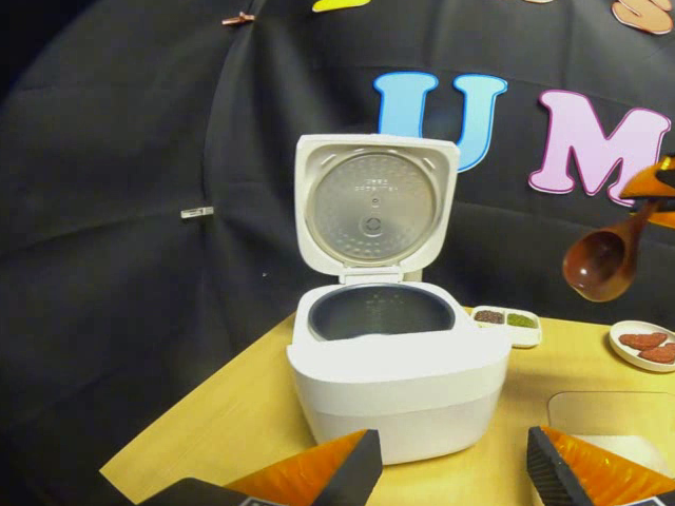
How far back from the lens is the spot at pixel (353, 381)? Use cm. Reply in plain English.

The camera sees the spot at pixel (353, 381) at a depth of 27.9 centimeters.

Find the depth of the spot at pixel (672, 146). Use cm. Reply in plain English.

The spot at pixel (672, 146) sits 49.0 centimeters from the camera.

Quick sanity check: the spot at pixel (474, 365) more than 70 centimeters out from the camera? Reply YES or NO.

NO.

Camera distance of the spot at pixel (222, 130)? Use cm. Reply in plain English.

Looking through the camera, the spot at pixel (222, 130) is about 93.1 centimeters away.

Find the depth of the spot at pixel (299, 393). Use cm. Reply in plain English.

The depth of the spot at pixel (299, 393) is 31.2 centimeters.

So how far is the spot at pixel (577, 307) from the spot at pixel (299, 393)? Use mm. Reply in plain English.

distance from the spot at pixel (577, 307) to the spot at pixel (299, 393) is roughly 765 millimeters

